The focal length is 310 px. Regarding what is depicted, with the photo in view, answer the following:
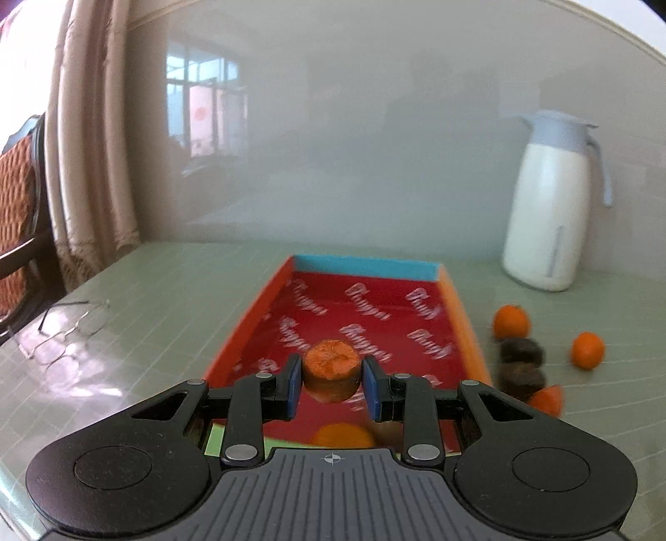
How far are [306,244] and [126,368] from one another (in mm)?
387

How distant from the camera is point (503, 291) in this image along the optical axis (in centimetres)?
39.1

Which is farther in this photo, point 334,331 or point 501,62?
point 501,62

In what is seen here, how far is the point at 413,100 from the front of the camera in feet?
1.40

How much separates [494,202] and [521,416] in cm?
49.0

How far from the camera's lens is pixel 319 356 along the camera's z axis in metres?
0.14

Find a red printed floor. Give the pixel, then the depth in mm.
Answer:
[374, 316], 335 mm

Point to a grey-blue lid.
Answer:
(559, 132)

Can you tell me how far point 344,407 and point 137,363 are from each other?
0.20 metres

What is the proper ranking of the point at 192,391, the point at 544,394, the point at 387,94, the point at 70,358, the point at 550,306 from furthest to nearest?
1. the point at 387,94
2. the point at 550,306
3. the point at 70,358
4. the point at 544,394
5. the point at 192,391

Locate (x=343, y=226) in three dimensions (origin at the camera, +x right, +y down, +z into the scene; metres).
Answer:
(0.017, -0.107, 0.540)

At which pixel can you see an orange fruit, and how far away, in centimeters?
(331, 366), 13.1 centimeters

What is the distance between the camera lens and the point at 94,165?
0.48 meters

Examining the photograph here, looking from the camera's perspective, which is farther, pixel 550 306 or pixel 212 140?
pixel 212 140

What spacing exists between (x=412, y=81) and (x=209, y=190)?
0.42 meters

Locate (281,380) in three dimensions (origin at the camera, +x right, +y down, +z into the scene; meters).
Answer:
(-0.019, 0.034, 0.109)

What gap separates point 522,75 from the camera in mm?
362

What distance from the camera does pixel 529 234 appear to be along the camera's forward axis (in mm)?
379

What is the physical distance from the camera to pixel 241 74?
0.45 metres

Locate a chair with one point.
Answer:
(21, 232)

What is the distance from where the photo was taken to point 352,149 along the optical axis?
0.48m
